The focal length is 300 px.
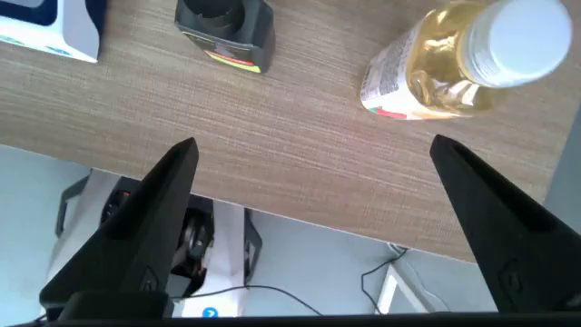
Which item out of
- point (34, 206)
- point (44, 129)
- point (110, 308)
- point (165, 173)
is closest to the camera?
point (110, 308)

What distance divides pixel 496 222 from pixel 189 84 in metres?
0.295

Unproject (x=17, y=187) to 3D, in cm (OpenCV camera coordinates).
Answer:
(-96.6, 10.1, 103.7)

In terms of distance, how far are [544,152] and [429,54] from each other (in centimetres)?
25.9

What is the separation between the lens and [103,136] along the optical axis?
31.2cm

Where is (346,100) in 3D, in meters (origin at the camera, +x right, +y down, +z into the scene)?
(0.059, -0.063, 0.318)

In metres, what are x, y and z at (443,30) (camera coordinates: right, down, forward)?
(0.086, -0.073, 0.169)

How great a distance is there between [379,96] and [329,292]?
1.030 meters

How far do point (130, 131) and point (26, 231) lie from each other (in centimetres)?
111.8

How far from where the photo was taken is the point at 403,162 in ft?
1.080

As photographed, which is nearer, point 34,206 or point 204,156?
point 204,156

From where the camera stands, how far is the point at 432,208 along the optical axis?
337mm

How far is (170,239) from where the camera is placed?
0.095 metres

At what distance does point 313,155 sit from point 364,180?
0.063 meters

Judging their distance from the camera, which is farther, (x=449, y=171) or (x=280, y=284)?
(x=280, y=284)

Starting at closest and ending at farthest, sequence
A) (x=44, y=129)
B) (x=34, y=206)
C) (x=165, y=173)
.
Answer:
(x=165, y=173) < (x=44, y=129) < (x=34, y=206)

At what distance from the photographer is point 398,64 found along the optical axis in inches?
8.19

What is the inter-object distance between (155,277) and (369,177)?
27.6cm

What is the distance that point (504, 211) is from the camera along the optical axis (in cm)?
8.3

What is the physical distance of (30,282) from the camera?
1.064 metres

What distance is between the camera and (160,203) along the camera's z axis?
88mm

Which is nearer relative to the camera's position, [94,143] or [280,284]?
[94,143]

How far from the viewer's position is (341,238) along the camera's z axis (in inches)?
43.50
